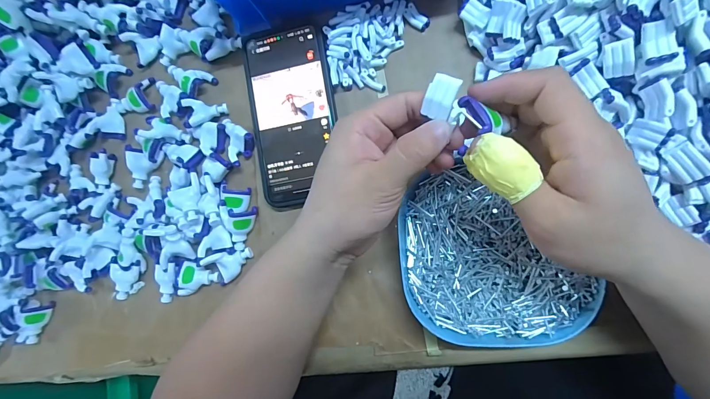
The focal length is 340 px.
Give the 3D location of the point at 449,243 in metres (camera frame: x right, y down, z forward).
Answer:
(0.076, 0.035, 0.277)

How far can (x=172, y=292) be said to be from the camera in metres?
0.335

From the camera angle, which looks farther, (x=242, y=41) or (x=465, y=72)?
(x=242, y=41)

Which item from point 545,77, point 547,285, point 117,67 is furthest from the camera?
point 117,67

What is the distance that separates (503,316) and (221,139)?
0.294m

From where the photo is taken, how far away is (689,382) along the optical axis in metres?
0.229

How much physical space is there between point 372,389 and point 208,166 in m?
0.268

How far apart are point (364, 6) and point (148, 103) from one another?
0.773ft

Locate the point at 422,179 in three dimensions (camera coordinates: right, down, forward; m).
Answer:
(0.055, -0.016, 0.278)

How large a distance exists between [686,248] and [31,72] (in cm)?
53.6

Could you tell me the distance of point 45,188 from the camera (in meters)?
0.370

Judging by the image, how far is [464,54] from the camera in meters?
0.294

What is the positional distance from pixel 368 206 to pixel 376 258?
0.112 meters

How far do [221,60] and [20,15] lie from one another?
0.624 feet

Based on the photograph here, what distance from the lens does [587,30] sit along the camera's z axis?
24.8 centimetres

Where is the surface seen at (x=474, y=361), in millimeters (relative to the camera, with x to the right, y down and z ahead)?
(99, 135, 284)

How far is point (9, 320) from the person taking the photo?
34.5 centimetres

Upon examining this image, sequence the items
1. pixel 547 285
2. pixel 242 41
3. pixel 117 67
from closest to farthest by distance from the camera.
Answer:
pixel 547 285 < pixel 242 41 < pixel 117 67

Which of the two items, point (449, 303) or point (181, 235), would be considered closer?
point (449, 303)

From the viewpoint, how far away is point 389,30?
0.300 m

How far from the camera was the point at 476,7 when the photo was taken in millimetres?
274

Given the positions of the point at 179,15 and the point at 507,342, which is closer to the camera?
the point at 507,342

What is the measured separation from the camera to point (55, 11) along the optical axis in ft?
1.071
